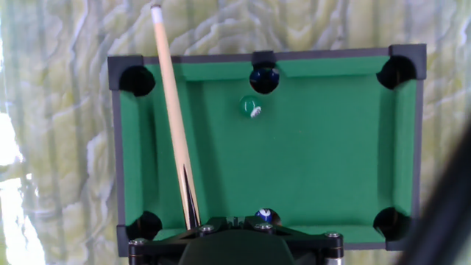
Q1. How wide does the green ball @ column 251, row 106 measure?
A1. about 23 millimetres

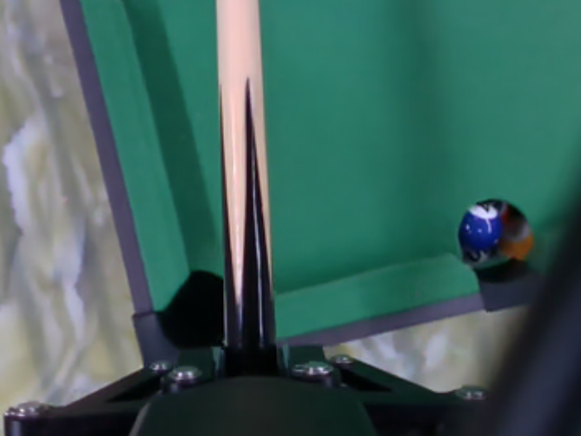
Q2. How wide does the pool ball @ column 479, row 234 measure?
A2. about 20 millimetres

